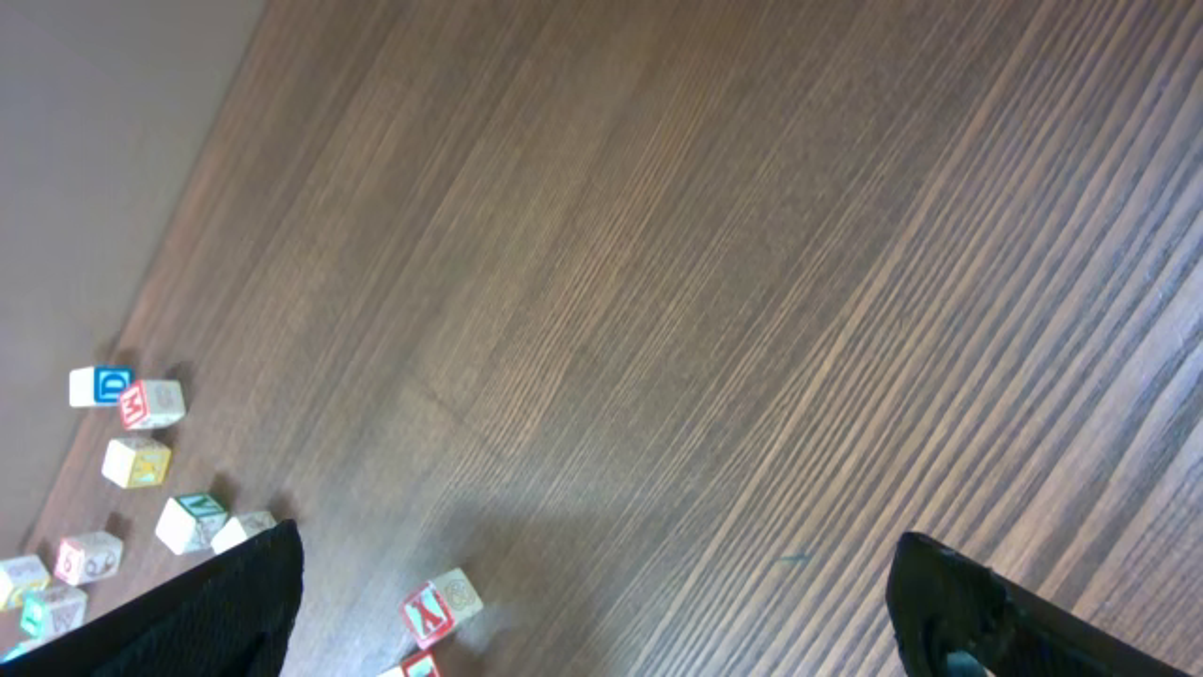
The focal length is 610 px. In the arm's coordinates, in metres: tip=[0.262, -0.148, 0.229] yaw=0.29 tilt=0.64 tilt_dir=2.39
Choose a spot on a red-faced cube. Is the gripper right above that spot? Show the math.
Red-faced cube: pixel (444, 602)
Going straight down, the gripper lands at: (758, 452)
Gap right in the picture ≈ -0.182 m
Gap up in the picture ≈ -0.093 m
Picture right, in the arm's axes = (cos(yaw), sin(yaw)) = (cos(0.29), sin(0.29)) = (0.958, 0.286)
Picture up, in the arm's axes = (-sin(yaw), cos(yaw)) = (-0.286, 0.958)
Move = gap right × picture right + gap up × picture up = -0.182 × (0.958, 0.286) + (-0.093) × (-0.286, 0.958) = (-0.148, -0.141) m
Goal = tip + move = (0.262, -0.148) + (-0.148, -0.141) = (0.114, -0.289) m
Length of the move = √((-0.148)² + (-0.141)²) = 0.204 m
Lined up (within 0.02 m)? 0.204 ≥ 0.02, so no
